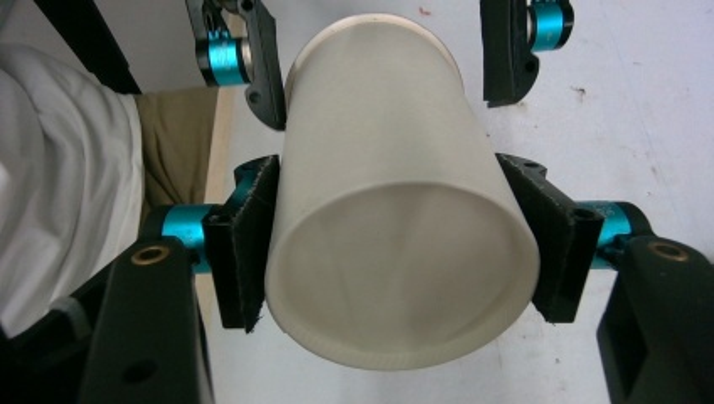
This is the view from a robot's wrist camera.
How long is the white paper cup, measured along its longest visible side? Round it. around 10 centimeters
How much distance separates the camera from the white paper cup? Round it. around 8 centimeters
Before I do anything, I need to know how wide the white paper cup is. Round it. around 5 centimeters
